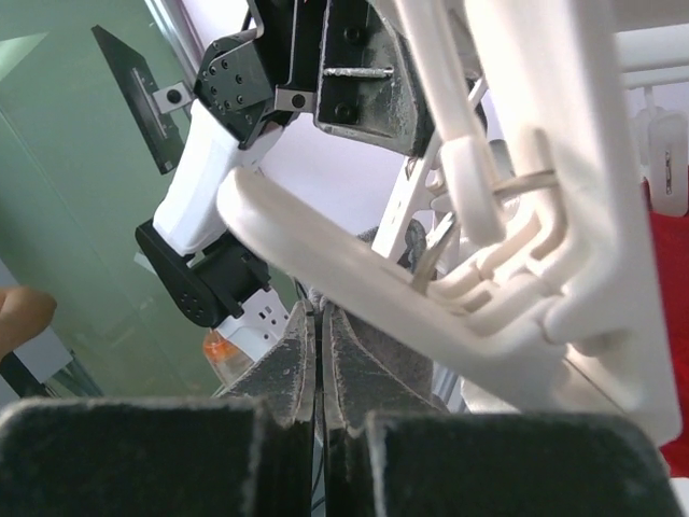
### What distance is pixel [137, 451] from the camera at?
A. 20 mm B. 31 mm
B.

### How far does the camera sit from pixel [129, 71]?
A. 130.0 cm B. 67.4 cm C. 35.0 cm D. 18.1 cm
B.

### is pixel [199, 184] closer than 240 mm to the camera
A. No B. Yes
A.

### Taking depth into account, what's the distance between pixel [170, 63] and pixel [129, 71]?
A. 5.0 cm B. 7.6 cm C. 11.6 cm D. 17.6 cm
C.

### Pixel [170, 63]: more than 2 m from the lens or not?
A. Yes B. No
B.

